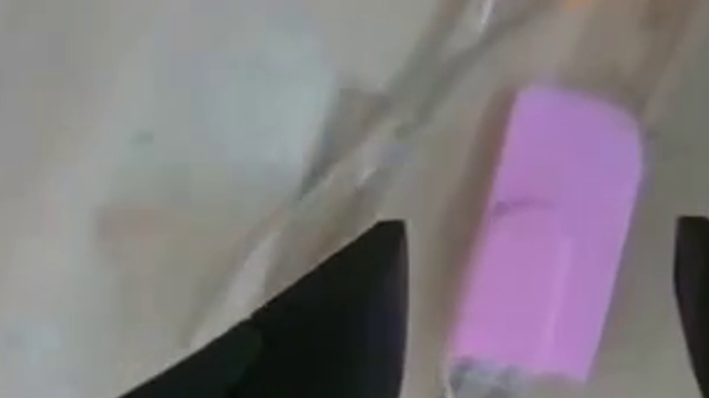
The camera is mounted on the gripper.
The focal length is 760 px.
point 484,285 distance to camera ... 157 millimetres
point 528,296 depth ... 157 millimetres
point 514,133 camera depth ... 155 millimetres
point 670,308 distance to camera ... 160 millimetres
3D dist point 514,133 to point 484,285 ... 32 millimetres
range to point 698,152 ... 156 millimetres
